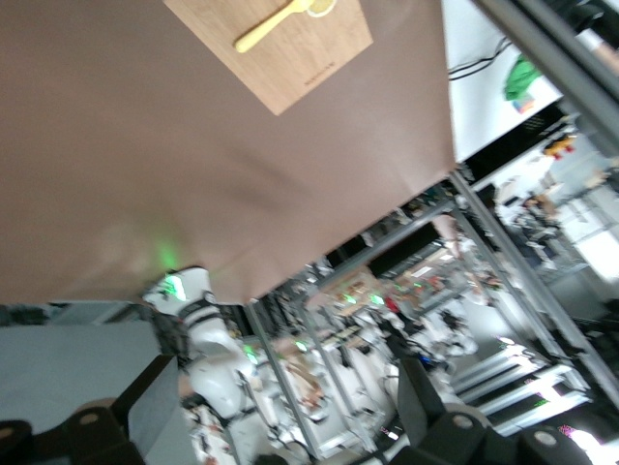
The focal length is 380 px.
Prompt: Point [451, 103]: more than 3000 mm from the lens or not?
Response: No.

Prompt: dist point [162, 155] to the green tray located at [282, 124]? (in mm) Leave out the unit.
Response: No green tray in this image.

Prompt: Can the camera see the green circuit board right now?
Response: No.

Prompt: Estimate depth: point [265, 150]. (in mm) Leave out the unit.
Response: 882

